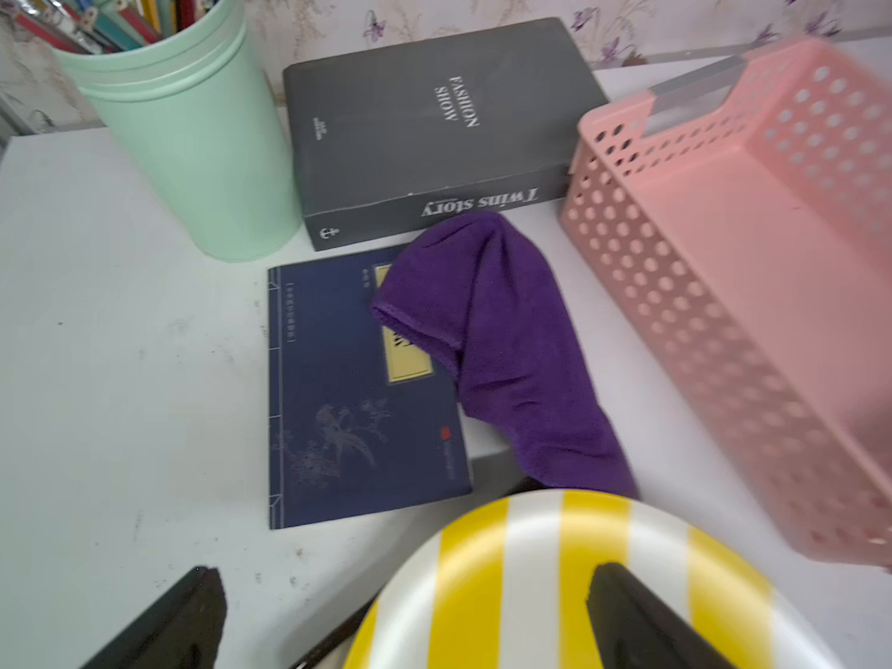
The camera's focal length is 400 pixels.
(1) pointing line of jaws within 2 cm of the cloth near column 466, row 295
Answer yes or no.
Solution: No
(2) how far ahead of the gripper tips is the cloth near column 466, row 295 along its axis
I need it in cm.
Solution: 21 cm
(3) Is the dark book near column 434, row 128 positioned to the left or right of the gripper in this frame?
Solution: Right
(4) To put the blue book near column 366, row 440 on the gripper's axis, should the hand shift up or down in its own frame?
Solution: Down
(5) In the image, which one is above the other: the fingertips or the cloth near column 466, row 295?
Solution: The cloth near column 466, row 295
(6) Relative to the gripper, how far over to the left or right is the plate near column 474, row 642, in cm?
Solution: Right: 3 cm
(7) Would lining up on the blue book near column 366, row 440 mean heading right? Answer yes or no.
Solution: No
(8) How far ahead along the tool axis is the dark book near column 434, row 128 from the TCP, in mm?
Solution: 318 mm
